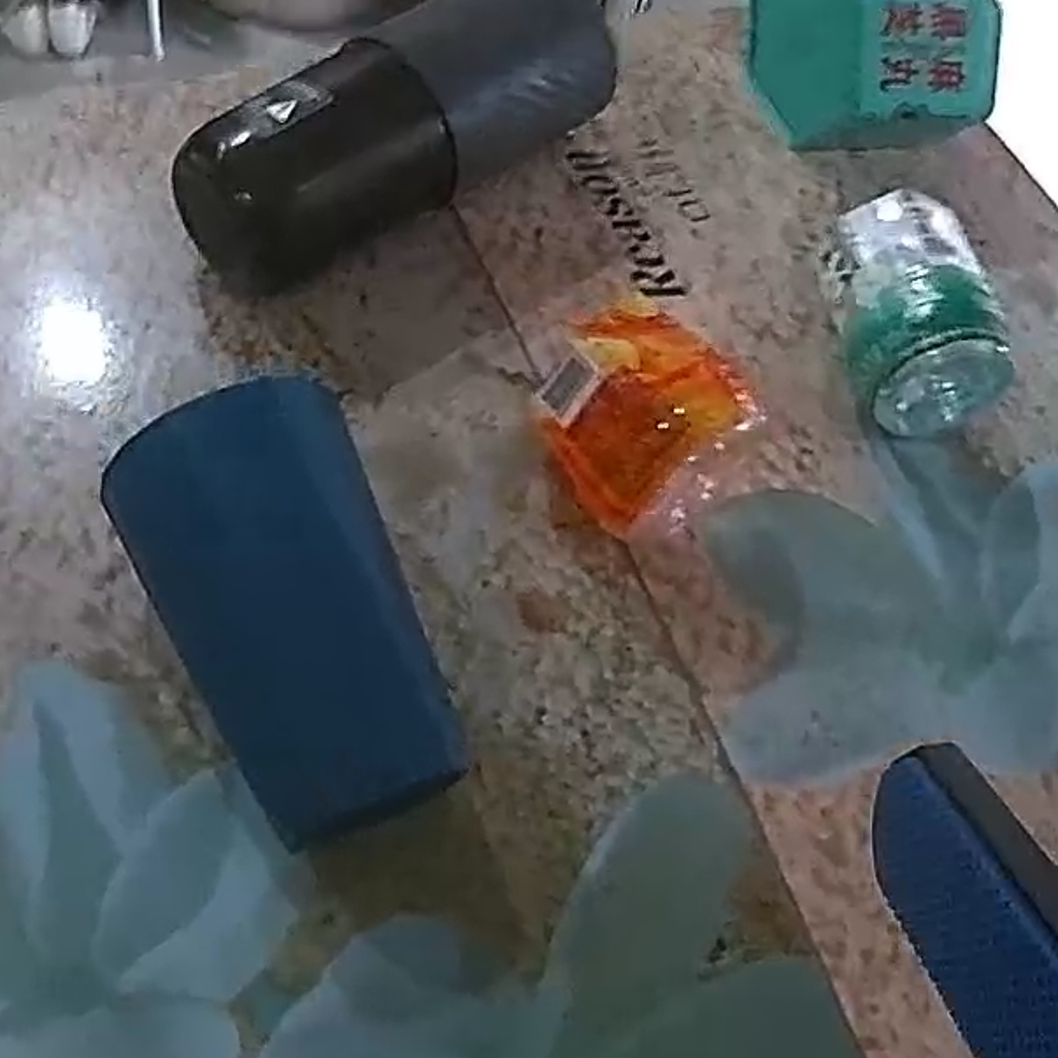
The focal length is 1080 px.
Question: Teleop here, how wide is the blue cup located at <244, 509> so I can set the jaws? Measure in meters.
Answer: That'd be about 0.062 meters.

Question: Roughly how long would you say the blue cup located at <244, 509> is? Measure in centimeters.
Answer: 11.7 centimeters or so.

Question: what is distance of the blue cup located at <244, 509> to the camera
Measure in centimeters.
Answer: The camera is 27.2 centimeters from the blue cup located at <244, 509>.

